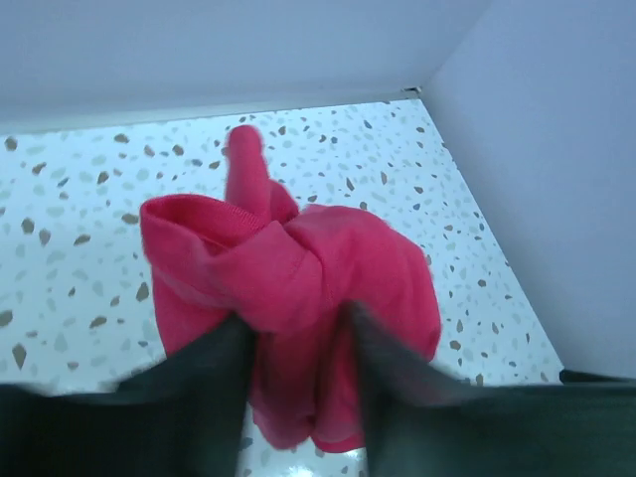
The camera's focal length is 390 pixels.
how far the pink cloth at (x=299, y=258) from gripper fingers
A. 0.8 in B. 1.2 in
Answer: B
